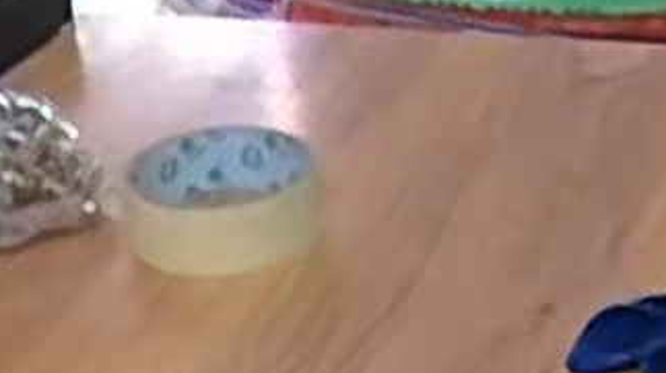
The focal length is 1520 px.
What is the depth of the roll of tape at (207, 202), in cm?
66.0
